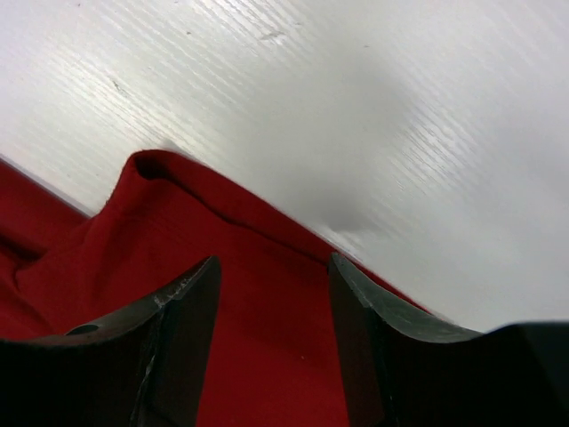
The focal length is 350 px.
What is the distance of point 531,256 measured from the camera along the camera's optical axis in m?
0.15

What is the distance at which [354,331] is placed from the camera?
0.09m

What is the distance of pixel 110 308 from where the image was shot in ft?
0.59

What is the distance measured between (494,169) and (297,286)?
0.331 feet

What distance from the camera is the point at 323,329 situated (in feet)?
0.59

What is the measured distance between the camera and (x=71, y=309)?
0.19 metres

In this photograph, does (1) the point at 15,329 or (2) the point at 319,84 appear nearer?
(2) the point at 319,84

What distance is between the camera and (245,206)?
163 millimetres

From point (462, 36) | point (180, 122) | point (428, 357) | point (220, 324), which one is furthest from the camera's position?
point (220, 324)

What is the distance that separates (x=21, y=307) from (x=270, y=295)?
0.475 feet

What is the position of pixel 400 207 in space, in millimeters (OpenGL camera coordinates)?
(50, 4, -153)

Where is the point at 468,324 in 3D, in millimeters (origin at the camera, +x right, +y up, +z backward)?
(89, -53, -170)

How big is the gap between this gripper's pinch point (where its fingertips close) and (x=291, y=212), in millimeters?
25

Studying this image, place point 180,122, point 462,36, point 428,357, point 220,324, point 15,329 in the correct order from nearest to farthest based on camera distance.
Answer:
point 428,357 < point 462,36 < point 180,122 < point 220,324 < point 15,329

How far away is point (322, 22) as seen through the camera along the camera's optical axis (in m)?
0.13

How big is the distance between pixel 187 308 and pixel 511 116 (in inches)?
5.28

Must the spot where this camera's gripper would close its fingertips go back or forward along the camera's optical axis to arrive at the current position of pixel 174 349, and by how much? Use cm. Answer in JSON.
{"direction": "back", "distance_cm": 6.3}

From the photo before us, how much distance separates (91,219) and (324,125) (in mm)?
124

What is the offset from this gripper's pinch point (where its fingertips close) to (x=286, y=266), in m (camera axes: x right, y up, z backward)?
(0.005, -0.005, -0.022)

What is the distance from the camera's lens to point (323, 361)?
0.613 feet

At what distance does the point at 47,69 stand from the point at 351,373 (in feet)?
0.56

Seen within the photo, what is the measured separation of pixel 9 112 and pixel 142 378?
6.34 inches

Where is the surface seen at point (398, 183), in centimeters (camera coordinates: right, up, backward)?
(4.8, 1.4, -14.9)

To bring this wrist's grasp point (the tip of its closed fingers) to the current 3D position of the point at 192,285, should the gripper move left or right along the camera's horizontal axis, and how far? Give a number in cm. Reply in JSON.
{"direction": "left", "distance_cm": 2.3}

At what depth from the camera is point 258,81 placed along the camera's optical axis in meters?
0.14

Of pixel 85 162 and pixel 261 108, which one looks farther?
pixel 85 162
